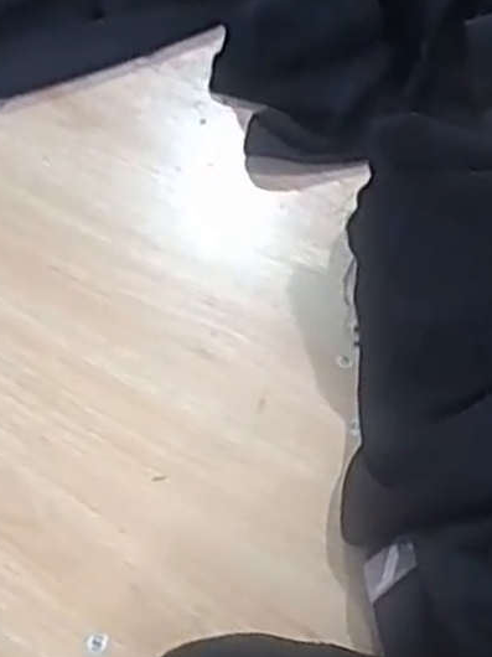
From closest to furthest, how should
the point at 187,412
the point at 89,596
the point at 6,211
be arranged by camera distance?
the point at 89,596 → the point at 187,412 → the point at 6,211

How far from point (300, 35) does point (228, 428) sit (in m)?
0.29

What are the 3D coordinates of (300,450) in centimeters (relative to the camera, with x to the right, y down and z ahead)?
(3.2, 7.0, 55.9)

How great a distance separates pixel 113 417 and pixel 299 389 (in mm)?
110

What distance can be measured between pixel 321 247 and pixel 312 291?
0.111 feet

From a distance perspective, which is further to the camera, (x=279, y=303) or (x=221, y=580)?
(x=279, y=303)

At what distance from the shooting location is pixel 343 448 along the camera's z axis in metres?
0.55

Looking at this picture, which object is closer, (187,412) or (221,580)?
(221,580)

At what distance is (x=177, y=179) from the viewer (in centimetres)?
67.4

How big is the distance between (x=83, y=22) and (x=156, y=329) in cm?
26.6

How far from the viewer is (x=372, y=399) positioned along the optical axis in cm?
53.3

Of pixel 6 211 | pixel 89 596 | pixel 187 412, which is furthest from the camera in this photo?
pixel 6 211

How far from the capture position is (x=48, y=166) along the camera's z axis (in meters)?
0.68

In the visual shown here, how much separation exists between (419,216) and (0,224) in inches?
11.26

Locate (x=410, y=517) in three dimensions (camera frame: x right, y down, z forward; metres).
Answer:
(0.081, 0.093, 0.472)

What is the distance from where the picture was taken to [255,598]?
0.51 metres

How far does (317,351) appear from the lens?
23.46 inches

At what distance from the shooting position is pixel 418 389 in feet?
1.65

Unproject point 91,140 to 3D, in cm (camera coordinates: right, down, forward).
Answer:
(-10.5, -12.8, 69.5)

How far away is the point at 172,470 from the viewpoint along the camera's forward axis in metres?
0.56

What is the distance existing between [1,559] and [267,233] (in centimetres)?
26.4

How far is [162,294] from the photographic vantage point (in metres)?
0.63
